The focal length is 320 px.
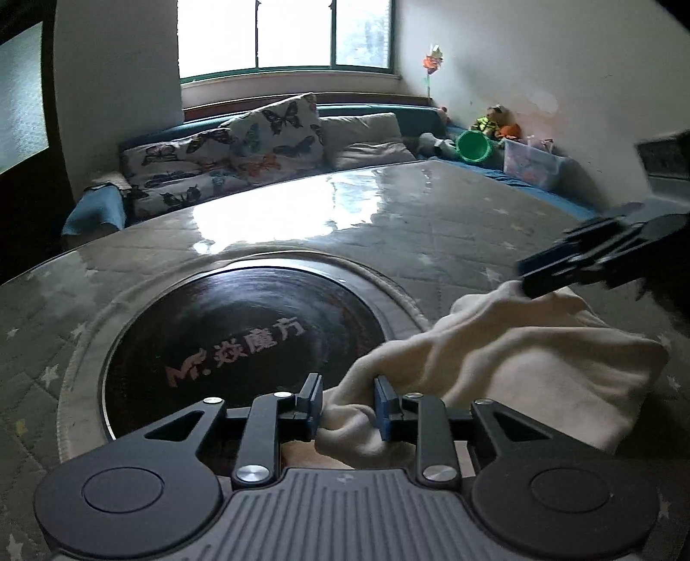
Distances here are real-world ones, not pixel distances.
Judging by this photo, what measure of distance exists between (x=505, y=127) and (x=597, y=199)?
0.826 metres

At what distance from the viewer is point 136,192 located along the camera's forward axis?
124.9cm

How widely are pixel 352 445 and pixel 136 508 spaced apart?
112mm

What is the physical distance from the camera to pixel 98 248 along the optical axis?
36.3cm

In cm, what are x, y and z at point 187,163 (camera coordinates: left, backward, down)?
(83.1, -139.1, -73.4)

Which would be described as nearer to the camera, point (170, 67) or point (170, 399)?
point (170, 399)

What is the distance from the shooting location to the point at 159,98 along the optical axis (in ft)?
4.301

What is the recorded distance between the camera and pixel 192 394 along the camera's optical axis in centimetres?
19.8

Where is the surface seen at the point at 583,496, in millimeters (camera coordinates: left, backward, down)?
(-47, -42, 38)

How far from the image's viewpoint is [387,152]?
181.2 cm

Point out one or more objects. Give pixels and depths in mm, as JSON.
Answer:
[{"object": "plastic box", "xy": [532, 165], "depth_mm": 1611}, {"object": "cream cloth", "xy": [531, 371], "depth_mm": 179}, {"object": "round black hotplate", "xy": [240, 340], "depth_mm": 241}, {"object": "grey quilted table cover", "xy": [431, 232], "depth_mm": 385}, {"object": "green bucket", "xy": [473, 147], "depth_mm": 1929}]

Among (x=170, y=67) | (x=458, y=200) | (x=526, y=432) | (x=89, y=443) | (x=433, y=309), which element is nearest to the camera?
(x=526, y=432)

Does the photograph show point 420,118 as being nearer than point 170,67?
No

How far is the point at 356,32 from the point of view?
7.192 feet

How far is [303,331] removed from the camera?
25.2cm

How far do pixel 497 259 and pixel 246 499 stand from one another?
1.181 ft

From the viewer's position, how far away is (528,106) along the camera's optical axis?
166.6cm

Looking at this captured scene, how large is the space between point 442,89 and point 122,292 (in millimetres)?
2897
